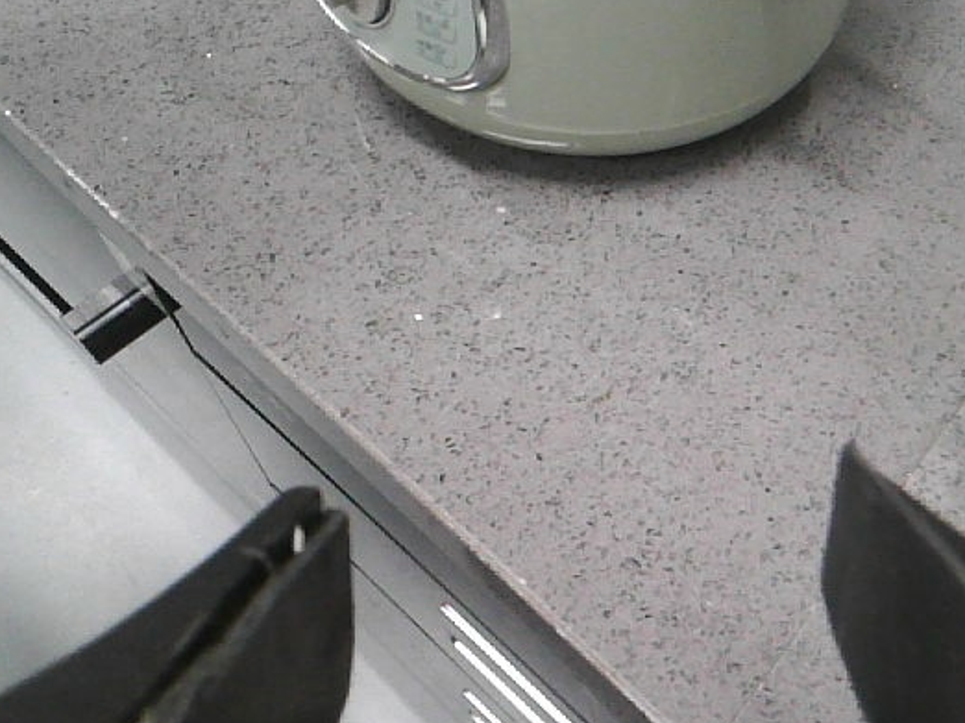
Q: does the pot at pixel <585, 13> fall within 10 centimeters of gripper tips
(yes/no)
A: No
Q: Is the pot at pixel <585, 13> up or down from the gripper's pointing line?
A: Up
